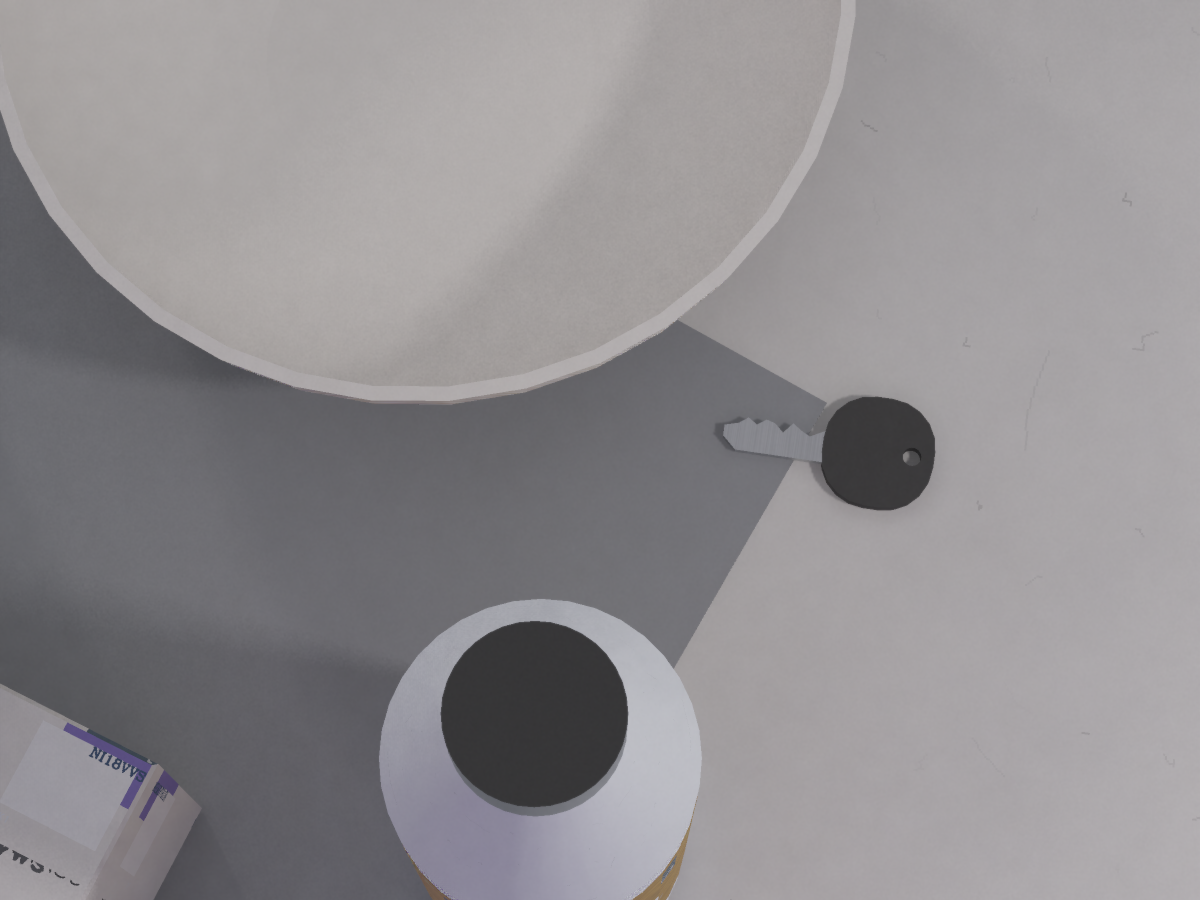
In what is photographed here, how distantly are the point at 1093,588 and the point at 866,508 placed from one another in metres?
0.052

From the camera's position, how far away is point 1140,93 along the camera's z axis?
2.485 feet

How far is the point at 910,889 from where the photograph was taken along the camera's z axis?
2.359 ft

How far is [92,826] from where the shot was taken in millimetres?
646

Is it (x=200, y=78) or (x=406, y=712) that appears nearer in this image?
(x=406, y=712)

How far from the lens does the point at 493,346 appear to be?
0.721 metres

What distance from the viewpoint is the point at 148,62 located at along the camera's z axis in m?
0.745

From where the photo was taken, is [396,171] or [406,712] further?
[396,171]

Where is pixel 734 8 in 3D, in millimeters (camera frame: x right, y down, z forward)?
(29, -96, 743)

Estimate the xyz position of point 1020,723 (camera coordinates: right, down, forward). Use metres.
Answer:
(0.090, 0.058, 0.727)

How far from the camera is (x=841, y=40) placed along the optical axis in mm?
702

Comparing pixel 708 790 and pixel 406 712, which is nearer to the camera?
pixel 406 712

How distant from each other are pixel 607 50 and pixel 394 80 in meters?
0.048

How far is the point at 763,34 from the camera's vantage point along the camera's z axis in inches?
28.97

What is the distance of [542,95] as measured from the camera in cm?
75.2

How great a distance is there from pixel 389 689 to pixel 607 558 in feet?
0.179

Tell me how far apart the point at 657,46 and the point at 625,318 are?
0.242 feet
